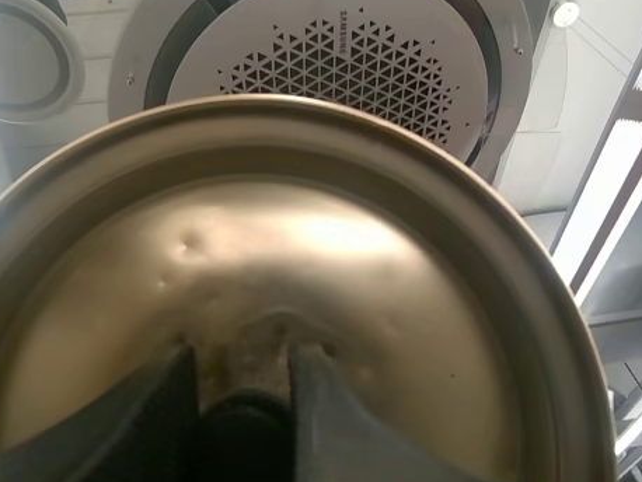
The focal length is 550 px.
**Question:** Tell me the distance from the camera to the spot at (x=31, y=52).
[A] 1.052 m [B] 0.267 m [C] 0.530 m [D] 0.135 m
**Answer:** [A]

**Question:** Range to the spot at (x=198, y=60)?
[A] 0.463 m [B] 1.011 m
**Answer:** [B]

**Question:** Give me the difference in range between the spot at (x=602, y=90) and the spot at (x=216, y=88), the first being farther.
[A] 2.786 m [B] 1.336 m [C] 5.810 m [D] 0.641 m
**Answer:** [D]

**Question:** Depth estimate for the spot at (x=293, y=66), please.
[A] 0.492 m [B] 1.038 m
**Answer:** [B]

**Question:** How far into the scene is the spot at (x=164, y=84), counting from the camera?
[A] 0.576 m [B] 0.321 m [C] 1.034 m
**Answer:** [C]

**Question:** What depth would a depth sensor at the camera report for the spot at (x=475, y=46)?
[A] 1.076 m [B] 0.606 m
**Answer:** [A]

